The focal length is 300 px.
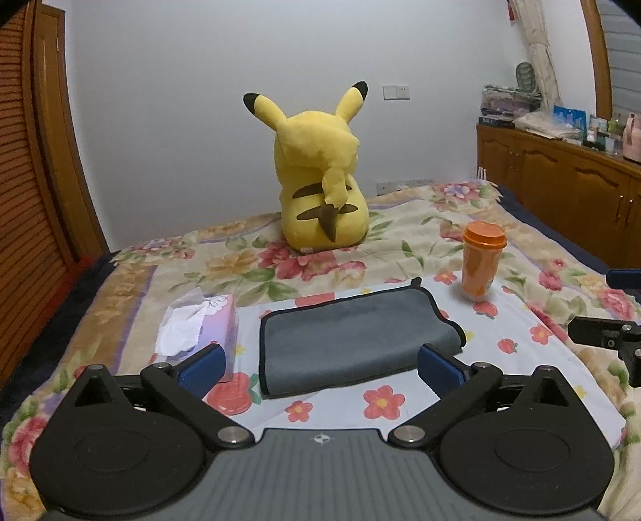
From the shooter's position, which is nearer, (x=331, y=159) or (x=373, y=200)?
(x=331, y=159)

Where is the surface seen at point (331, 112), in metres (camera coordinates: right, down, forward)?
(0.041, -0.935, 1.510)

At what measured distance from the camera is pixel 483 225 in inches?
18.46

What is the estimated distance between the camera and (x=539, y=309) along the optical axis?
1.549 feet

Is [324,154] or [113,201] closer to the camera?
[324,154]

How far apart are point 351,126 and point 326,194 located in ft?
3.716

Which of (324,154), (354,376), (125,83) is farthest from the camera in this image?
(125,83)

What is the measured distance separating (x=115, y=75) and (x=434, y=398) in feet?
6.693

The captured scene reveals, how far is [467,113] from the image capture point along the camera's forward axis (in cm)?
158.9

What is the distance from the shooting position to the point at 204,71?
1247mm

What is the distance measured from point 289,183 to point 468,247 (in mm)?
478

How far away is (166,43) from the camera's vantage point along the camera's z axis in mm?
1092

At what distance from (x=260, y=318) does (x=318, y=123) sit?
466 mm

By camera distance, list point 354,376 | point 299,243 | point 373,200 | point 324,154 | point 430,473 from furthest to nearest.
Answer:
point 373,200 → point 299,243 → point 324,154 → point 354,376 → point 430,473

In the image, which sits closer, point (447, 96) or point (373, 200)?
point (373, 200)

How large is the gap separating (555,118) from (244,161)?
72.33 inches

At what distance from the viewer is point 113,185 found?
1.441m

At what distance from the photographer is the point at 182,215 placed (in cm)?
164.6

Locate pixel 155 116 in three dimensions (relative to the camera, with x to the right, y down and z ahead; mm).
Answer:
(-957, -915, 1305)

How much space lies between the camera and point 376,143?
165.1 centimetres

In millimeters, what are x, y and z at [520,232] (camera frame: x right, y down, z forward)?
(594, -138, 756)

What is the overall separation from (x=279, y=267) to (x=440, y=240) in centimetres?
43.2

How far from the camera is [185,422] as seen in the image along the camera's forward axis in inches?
2.57
